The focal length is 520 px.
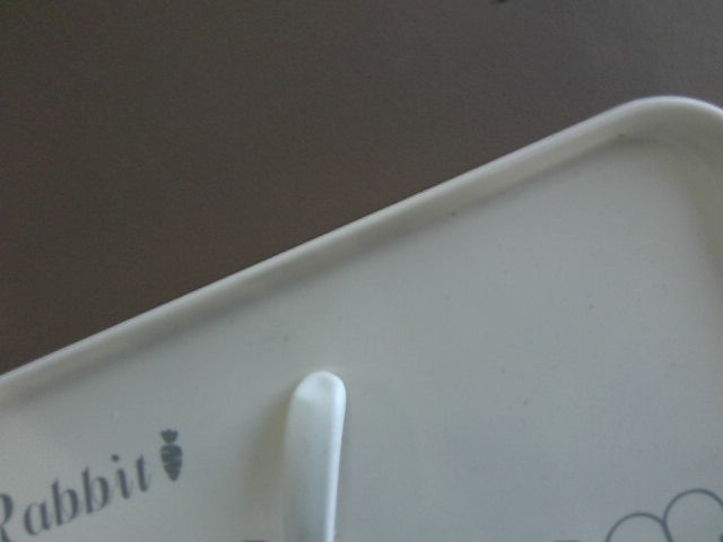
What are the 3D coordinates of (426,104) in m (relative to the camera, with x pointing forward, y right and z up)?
(0.155, 0.019, 0.049)

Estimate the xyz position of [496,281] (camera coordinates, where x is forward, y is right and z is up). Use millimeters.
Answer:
(160, 41, -4)

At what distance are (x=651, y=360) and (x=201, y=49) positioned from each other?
16.6cm

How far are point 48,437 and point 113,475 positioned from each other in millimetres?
24

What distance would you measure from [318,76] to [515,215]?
72 mm

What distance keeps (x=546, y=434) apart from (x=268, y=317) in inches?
3.75

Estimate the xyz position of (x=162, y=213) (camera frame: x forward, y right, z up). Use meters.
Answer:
(0.160, -0.062, 0.017)

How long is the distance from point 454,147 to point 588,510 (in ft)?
0.405

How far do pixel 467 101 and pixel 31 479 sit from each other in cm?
18.4

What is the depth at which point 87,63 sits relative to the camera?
154 mm

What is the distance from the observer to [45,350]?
16.7 centimetres

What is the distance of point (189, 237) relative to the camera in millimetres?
161

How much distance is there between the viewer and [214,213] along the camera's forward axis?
0.160m

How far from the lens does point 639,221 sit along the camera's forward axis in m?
0.157

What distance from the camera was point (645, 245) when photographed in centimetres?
15.8

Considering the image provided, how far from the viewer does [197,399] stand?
16.6 centimetres

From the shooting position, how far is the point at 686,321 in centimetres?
16.1

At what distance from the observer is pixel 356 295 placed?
0.161 meters
